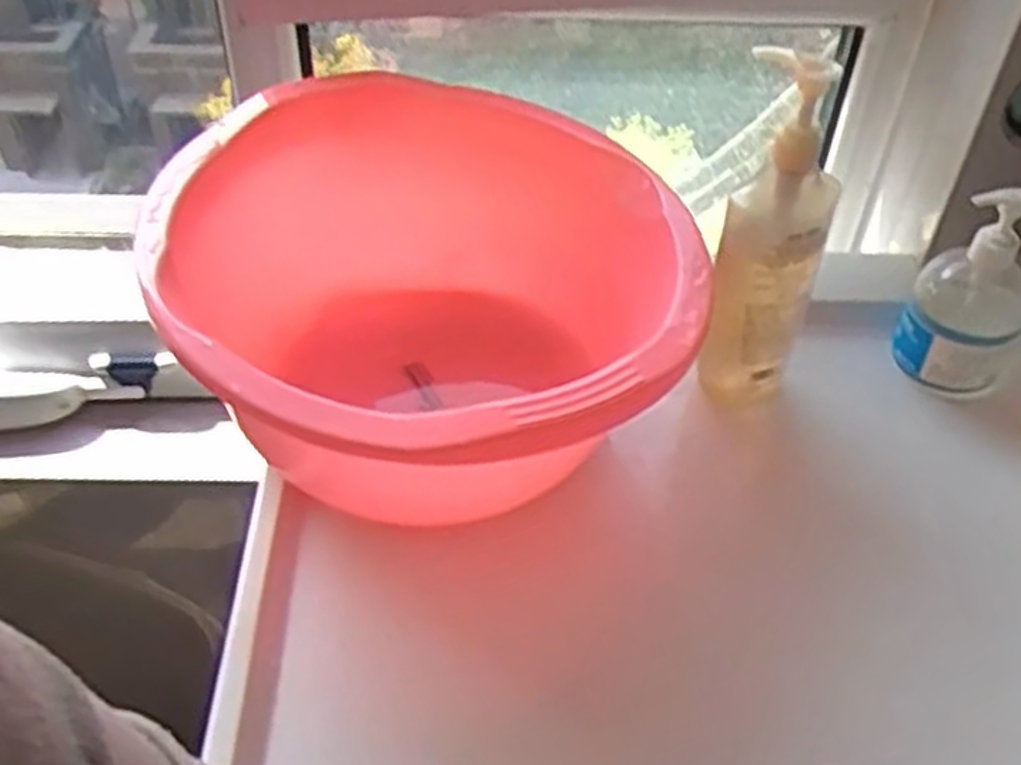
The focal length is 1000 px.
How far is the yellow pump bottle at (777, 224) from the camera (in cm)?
71.7
